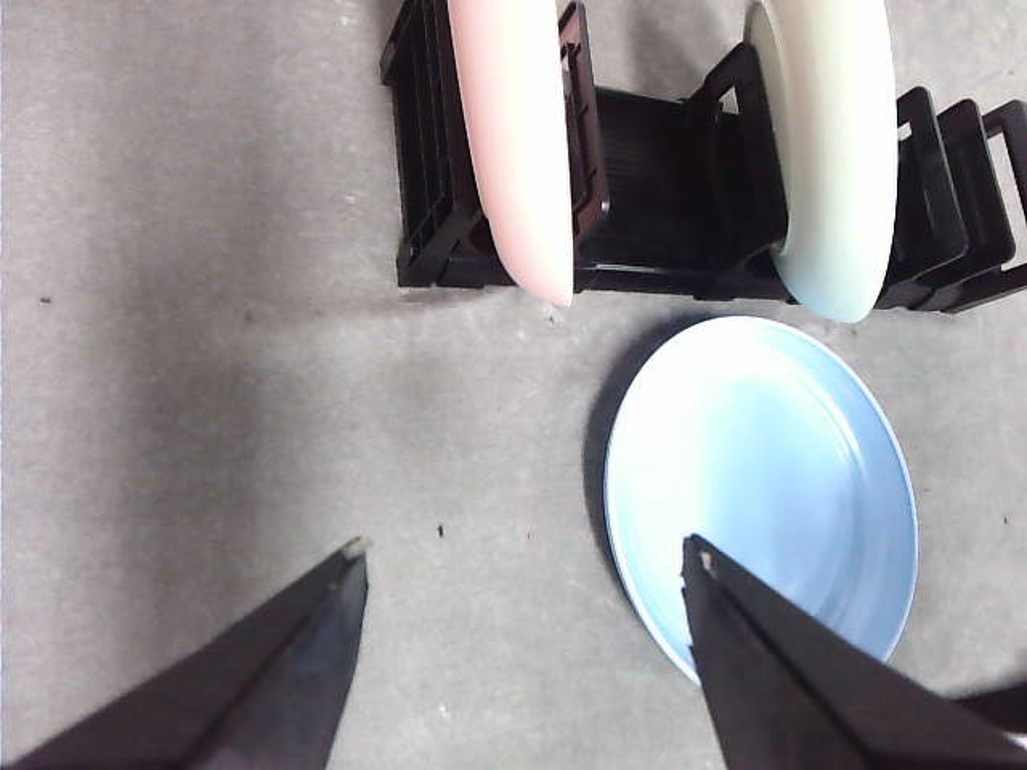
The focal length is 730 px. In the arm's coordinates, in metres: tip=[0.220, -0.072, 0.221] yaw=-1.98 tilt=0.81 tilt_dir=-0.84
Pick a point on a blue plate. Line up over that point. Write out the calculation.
Blue plate: pixel (750, 441)
Going straight down, the gripper lands at: (332, 620)
Error right in the picture ~ 0.221 m
Error up in the picture ~ 0.098 m
Picture right, in the arm's axes = (cos(yaw), sin(yaw)) = (cos(-1.98), sin(-1.98)) = (-0.398, -0.917)
Picture up, in the arm's axes = (-sin(yaw), cos(yaw)) = (0.917, -0.398)
Move = error right * picture right + error up * picture up = 0.221 * (-0.398, -0.917) + 0.098 * (0.917, -0.398) = (0.002, -0.242) m
Goal = tip + move = (0.220, -0.072) + (0.002, -0.242) = (0.222, -0.314) m
Distance to move = sqrt(0.002**2 + (-0.242)**2) = 0.242 m
Already lined up (within 0.02 m)? 0.242 >= 0.02, so no
